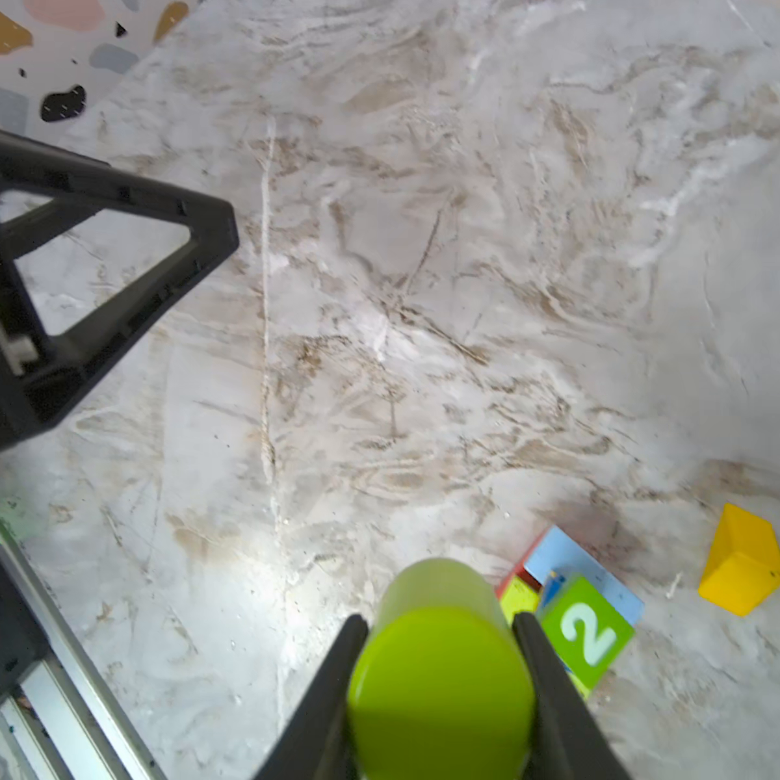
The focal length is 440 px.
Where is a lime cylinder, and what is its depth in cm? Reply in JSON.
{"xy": [443, 700], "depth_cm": 7.2}
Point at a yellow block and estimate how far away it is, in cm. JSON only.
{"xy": [742, 578], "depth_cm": 25.5}
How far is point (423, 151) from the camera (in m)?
0.364
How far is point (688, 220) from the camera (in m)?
0.327
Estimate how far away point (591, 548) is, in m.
0.286
